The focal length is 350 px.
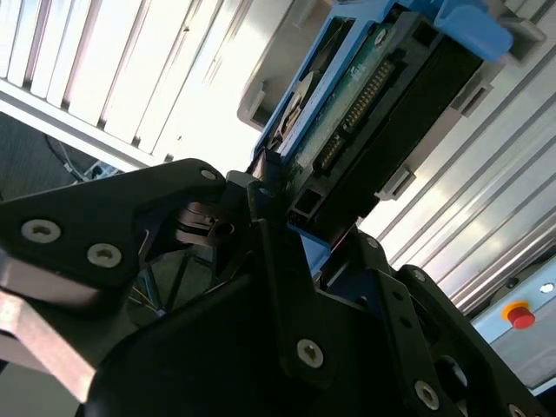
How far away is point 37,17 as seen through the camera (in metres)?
0.32

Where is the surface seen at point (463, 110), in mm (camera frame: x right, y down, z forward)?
(186, -95, 340)

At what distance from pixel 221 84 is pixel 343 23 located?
0.684 ft

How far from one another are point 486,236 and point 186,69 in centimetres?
42.5

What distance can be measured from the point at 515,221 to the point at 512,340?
0.19 meters

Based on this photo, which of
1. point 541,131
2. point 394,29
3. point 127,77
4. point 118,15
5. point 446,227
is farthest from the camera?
point 446,227

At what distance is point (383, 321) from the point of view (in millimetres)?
89

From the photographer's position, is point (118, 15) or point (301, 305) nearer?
point (301, 305)

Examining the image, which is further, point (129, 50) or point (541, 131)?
point (541, 131)

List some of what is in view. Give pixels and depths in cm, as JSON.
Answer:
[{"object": "disk", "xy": [365, 95], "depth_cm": 10.4}]

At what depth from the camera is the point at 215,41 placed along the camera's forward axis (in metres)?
0.33

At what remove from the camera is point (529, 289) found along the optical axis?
1.455ft

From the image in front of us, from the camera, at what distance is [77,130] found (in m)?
0.38

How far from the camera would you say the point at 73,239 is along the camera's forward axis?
7.0 centimetres

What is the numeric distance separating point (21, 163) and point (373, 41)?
5.162ft

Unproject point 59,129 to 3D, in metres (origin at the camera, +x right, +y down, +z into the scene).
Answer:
(-0.239, -0.084, 0.375)

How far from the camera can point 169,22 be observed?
326 millimetres

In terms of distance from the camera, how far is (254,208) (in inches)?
4.30
